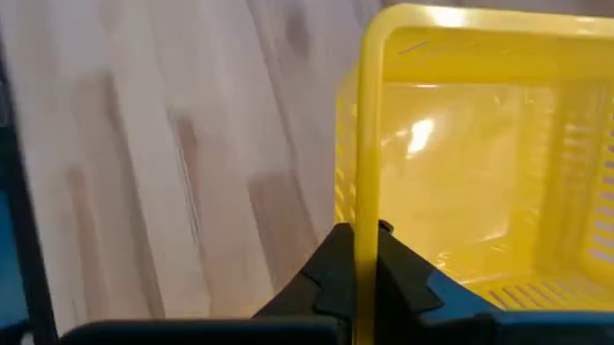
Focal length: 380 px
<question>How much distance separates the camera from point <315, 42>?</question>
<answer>About 0.276 m</answer>
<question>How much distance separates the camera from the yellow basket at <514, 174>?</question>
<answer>About 0.200 m</answer>
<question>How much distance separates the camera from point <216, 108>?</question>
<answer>About 0.285 m</answer>
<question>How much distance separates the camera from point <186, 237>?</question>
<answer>About 0.282 m</answer>
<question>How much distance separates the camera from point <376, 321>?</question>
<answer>About 0.083 m</answer>
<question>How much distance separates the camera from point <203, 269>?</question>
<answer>About 0.278 m</answer>
